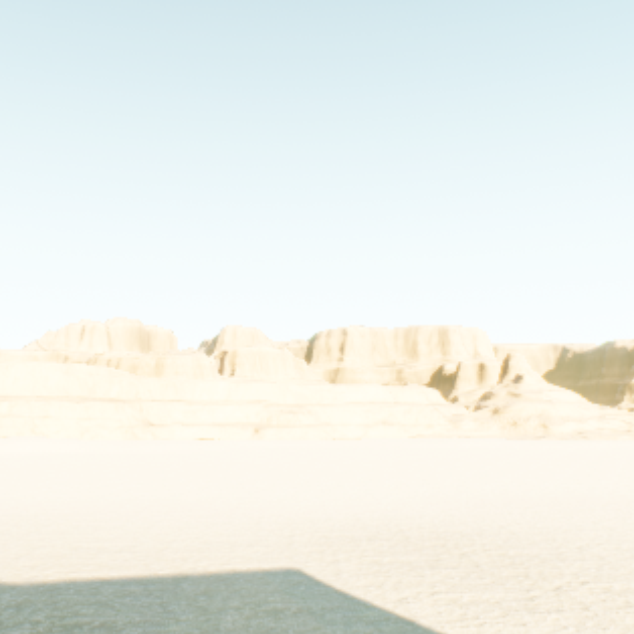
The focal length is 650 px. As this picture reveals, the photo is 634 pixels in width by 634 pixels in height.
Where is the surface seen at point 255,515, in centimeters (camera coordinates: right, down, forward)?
(-249, 729, 2478)

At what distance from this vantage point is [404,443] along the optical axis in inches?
3192

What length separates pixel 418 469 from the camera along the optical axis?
154 feet

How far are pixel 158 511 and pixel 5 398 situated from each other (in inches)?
2240

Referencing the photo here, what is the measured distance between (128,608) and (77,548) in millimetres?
6311

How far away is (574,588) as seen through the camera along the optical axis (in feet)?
50.7

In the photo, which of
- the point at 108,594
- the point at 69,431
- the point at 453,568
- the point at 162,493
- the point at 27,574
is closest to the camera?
the point at 108,594

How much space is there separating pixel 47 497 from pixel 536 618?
22.7 meters

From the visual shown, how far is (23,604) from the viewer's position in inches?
507

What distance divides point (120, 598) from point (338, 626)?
4.57 m

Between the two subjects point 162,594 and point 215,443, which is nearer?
point 162,594

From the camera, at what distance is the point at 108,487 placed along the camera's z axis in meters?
33.2

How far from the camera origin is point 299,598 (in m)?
13.9

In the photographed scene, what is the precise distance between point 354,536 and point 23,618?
11.2m

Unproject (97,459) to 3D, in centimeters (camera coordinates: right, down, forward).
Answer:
(-1844, 1169, 5332)

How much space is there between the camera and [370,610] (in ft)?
43.6

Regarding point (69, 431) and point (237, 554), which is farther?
point (69, 431)

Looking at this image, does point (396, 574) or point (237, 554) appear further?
point (237, 554)

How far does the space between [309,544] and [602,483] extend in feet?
81.4

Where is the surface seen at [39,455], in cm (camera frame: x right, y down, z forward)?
(-2463, 1206, 5592)

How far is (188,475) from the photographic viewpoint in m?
40.3

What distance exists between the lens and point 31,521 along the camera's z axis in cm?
2242

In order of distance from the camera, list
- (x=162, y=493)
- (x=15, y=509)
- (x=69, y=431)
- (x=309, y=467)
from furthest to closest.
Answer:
(x=69, y=431) > (x=309, y=467) > (x=162, y=493) > (x=15, y=509)
